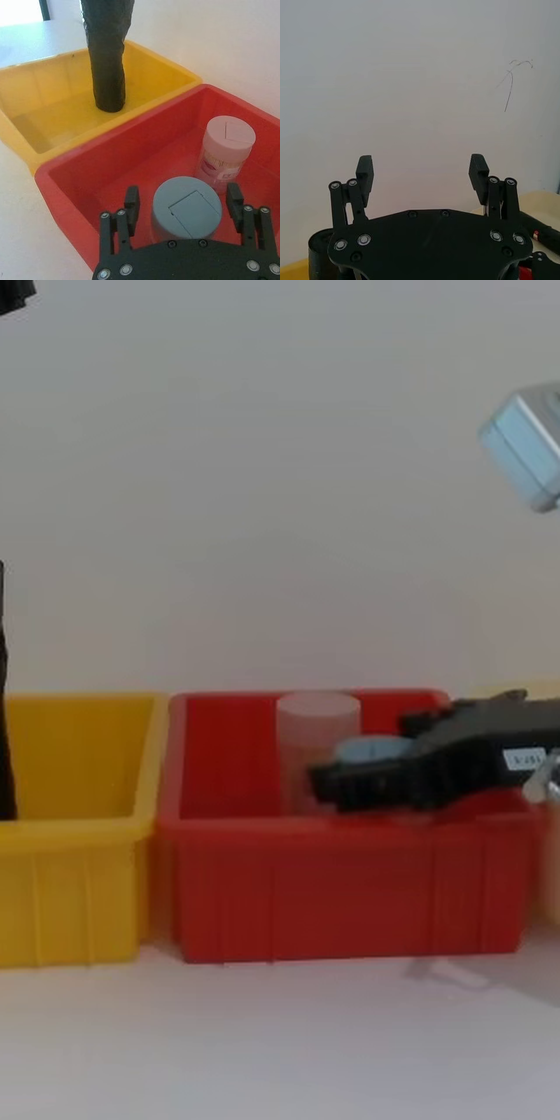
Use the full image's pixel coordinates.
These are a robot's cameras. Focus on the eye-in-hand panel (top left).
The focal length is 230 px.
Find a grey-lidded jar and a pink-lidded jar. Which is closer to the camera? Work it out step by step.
Grey-lidded jar: pixel (187, 209), depth ~ 15.7 cm
Pink-lidded jar: pixel (226, 146), depth ~ 21.0 cm
Compare the depths: 15.7 < 21.0
Closer to the camera: grey-lidded jar
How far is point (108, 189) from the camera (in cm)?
25.5
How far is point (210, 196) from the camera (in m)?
0.166
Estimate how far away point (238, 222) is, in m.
0.145
